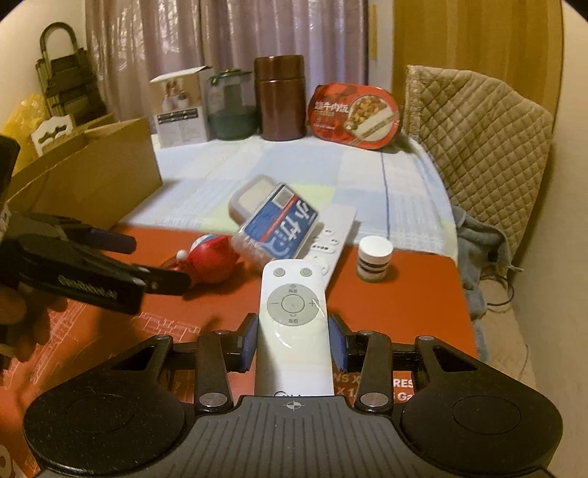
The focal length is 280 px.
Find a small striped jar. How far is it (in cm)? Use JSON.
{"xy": [373, 259], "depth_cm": 23.4}
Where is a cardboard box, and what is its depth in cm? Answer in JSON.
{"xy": [96, 177], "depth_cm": 29.6}
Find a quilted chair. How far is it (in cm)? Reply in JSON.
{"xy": [481, 125], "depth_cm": 47.1}
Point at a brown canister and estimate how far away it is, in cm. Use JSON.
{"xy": [280, 99], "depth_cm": 51.3}
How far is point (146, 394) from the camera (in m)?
0.054
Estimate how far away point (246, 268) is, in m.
0.272
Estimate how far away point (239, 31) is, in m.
1.075
